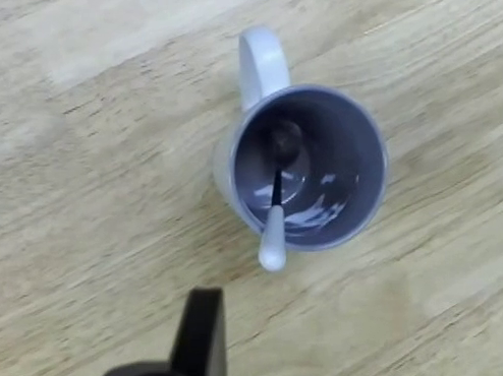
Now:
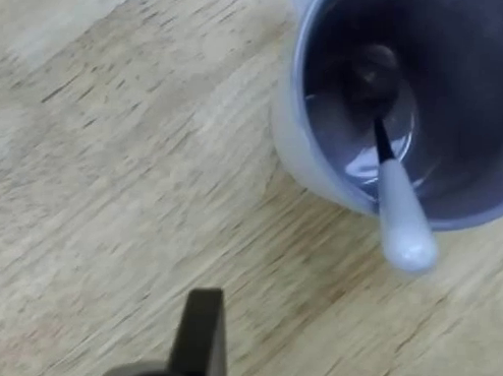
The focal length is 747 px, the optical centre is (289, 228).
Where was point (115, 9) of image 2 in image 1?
[124, 62]
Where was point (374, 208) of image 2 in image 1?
[260, 231]
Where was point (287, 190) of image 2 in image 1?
[216, 201]
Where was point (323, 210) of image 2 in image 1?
[236, 219]
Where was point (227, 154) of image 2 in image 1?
[180, 171]
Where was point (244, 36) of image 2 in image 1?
[206, 96]
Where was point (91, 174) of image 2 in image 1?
[87, 167]
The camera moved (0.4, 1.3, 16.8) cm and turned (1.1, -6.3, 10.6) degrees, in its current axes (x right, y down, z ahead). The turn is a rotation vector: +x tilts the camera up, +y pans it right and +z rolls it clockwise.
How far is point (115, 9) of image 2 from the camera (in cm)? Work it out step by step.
In image 1: (124, 62)
Lens distortion: small
With the camera's turn undone = (124, 62) rotated by (-1.1, 6.3, -10.6) degrees = (183, 105)
Parallax in y = 105 − 9 = 96 px
Pixels from centre = 105 − 228 = -123 px
Depth = (focal length × move down − pixels from centre × move ahead) ÷ parallax = (747 × 1.3 − (-123) × 16.8) ÷ 96 = (971.1 − (-2066.4)) ÷ 96 = 3037.5 ÷ 96 = 31.6 cm
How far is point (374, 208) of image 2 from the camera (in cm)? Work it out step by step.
In image 1: (260, 231)
Lens distortion: small
With the camera's turn undone = (260, 231) rotated by (-1.1, 6.3, -10.6) degrees = (344, 243)
Parallax in y = 243 − 208 = 35 px
Pixels from centre = 243 − 228 = 15 px
Depth = (focal length × move down − pixels from centre × move ahead) ÷ parallax = (747 × 1.3 − 15 × 16.8) ÷ 35 = (971.1 − 252) ÷ 35 = 719.1 ÷ 35 = 20.5 cm
